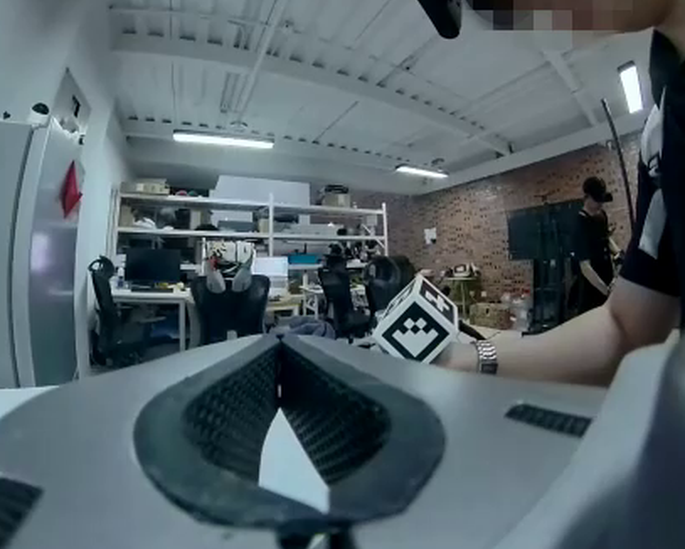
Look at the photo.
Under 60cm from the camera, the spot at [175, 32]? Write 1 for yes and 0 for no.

0

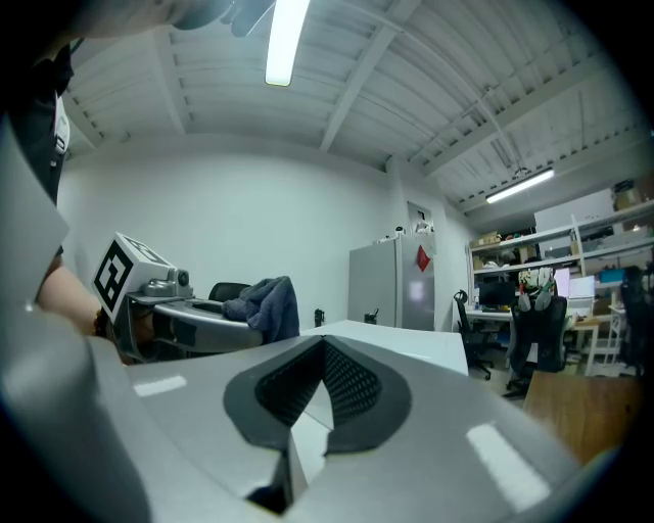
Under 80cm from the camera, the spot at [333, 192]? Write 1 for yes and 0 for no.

0

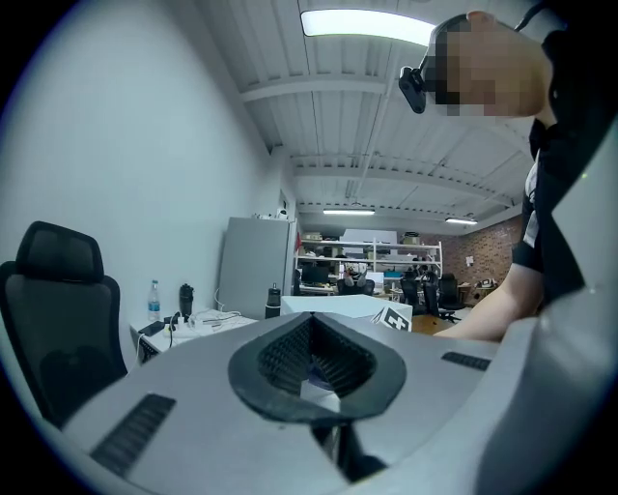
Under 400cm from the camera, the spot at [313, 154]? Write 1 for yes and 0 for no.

1

